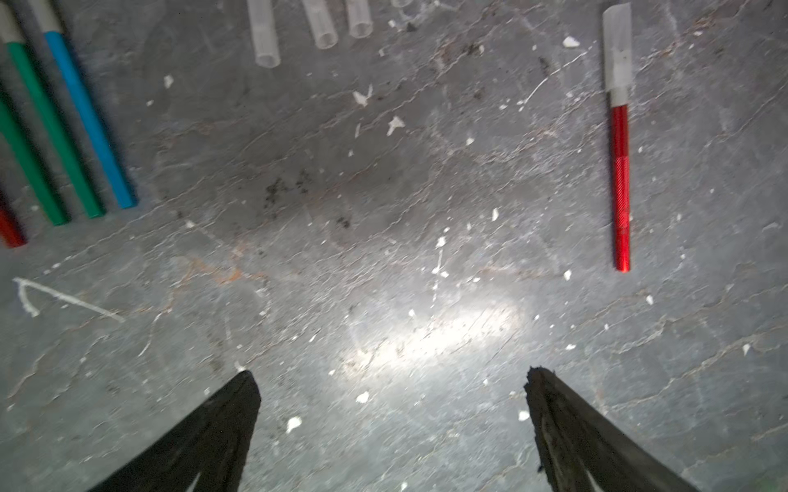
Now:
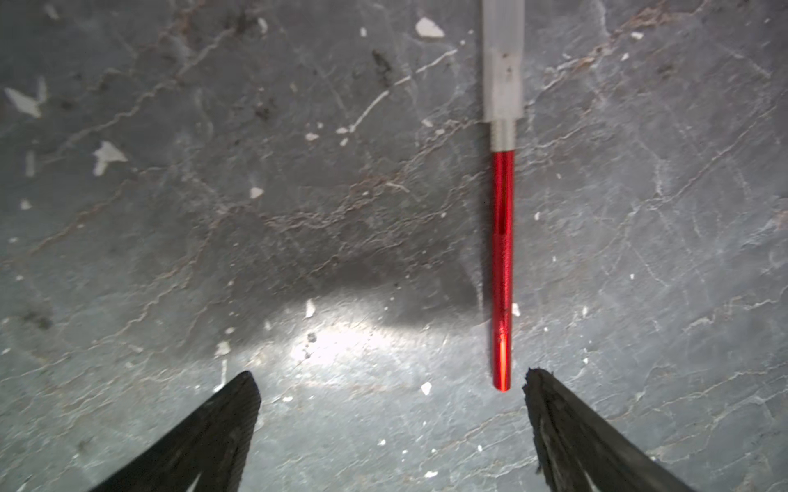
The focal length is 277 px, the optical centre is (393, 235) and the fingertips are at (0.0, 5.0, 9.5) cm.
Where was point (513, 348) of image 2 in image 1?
[630, 241]
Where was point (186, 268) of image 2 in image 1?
[427, 188]
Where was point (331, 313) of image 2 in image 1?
[507, 218]
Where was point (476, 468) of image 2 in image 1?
[604, 344]
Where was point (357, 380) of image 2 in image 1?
[522, 267]
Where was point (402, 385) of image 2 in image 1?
[551, 272]
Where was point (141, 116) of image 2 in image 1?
[415, 101]
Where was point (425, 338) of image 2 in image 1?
[567, 236]
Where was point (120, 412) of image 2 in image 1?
[377, 286]
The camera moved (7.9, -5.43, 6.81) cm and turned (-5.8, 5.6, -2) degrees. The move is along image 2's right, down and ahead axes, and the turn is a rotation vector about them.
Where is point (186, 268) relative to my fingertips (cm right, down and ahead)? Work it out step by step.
Same point in image 1: (427, 188)
Lens distortion: small
With the camera's turn undone = (427, 188) rotated by (5.8, -5.6, 2) degrees = (402, 160)
Shift in x = 402 - 186 = 216 px
Pixels from centre = 402 - 393 = 9 px
Depth = (focal length * move right - pixels from centre * move ahead) / shift = (277 * 7.9 - 9 * 6.81) / 216 = (2188.3 - 61.29) / 216 = 2127.01 / 216 = 9.8 cm
Right of the camera = (x - centre x) * depth / focal length = (186 - 393) * 9.8 / 277 = -7.3 cm
Down from the camera = (y - centre y) * depth / focal length = (268 - 235) * 9.8 / 277 = 1.2 cm
Offset = (right, down, depth) - fingertips = (-7.3, 1.2, 9.8) - (0.0, 5.0, 9.5) = (-7.3, -3.8, 0.3) cm
Would closing now pinch that exact spot? no
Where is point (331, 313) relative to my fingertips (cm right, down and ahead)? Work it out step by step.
Same point in image 1: (507, 218)
Lens distortion: small
With the camera's turn undone = (507, 218) rotated by (5.8, -5.6, 2) degrees = (478, 194)
Shift in x = 478 - 331 = 147 px
Pixels from centre = 478 - 393 = 85 px
Depth = (focal length * move right - pixels from centre * move ahead) / shift = (277 * 7.9 - 85 * 6.81) / 147 = (2188.3 - 578.85) / 147 = 1609.45 / 147 = 10.9 cm
Right of the camera ~ -2.5 cm
Down from the camera ~ 2.9 cm
Offset = (right, down, depth) - fingertips = (-2.5, 2.9, 10.9) - (0.0, 5.0, 9.5) = (-2.5, -2.1, 1.4) cm
Would closing now pinch that exact spot? no
